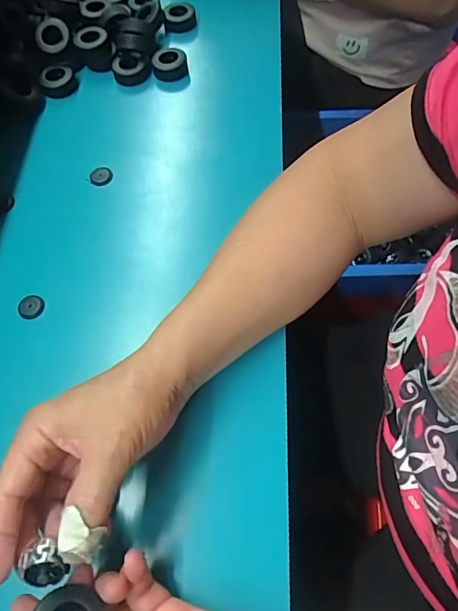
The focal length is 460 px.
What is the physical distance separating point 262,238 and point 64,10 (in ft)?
1.505

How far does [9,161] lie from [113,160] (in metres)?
0.105

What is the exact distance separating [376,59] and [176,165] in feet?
1.443

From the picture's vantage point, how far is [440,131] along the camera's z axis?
26.2 cm

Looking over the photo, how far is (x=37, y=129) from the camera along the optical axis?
492mm

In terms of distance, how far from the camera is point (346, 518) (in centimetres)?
49.7

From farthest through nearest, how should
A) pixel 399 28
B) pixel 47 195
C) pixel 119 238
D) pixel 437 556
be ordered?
pixel 399 28
pixel 47 195
pixel 119 238
pixel 437 556

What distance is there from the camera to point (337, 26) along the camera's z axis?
0.685m

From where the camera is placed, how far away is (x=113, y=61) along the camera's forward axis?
0.540 metres

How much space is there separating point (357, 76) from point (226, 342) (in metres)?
0.611

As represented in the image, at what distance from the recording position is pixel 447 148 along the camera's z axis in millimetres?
264

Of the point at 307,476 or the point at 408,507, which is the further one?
the point at 307,476

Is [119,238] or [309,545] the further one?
[309,545]

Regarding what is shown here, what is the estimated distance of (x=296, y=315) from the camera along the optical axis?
0.341 metres

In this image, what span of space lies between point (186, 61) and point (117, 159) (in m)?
0.153

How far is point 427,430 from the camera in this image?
29.2cm

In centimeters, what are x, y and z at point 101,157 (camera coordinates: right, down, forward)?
(-12.7, -14.8, 46.2)

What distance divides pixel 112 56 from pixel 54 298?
0.318 meters

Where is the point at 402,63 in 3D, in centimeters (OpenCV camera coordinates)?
(27.0, -37.5, 72.0)

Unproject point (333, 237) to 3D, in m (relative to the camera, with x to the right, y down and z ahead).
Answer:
(0.073, -0.047, 0.322)

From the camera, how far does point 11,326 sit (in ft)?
1.245

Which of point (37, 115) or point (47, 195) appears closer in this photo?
point (47, 195)

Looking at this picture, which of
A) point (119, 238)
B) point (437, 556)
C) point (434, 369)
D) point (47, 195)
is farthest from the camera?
point (47, 195)
